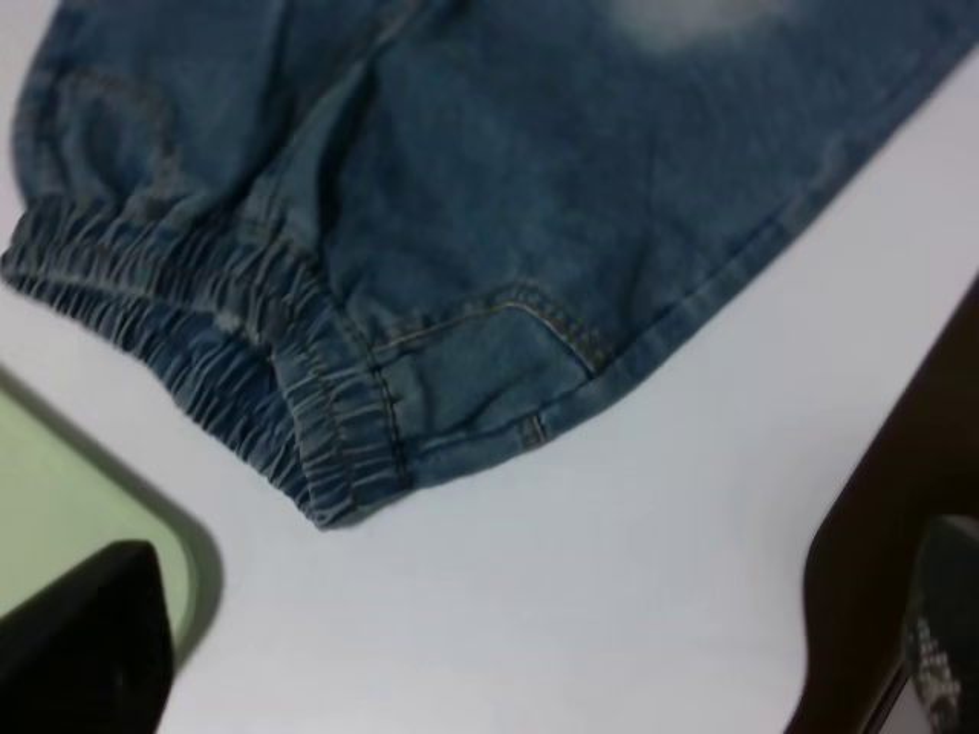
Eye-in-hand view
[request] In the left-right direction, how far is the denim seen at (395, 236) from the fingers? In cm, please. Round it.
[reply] It comes to 4 centimetres left.
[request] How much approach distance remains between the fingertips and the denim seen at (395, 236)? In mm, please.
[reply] 268 millimetres along the approach axis.
